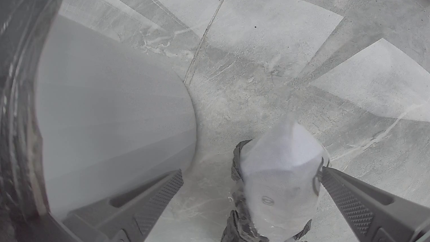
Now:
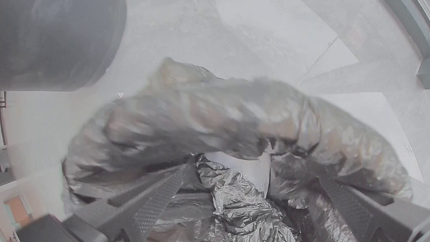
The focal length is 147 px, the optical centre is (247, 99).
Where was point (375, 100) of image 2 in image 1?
[356, 46]
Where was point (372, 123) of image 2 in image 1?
[370, 93]
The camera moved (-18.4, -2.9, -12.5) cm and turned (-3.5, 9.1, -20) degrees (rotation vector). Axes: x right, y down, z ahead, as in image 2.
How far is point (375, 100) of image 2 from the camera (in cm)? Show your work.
Same point in image 1: (356, 46)
Lens distortion: too large to triangulate
Estimated depth ≈ 27.9 cm
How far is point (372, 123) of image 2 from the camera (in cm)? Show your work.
Same point in image 1: (370, 93)
Lens distortion: too large to triangulate
Estimated depth ≈ 28.1 cm
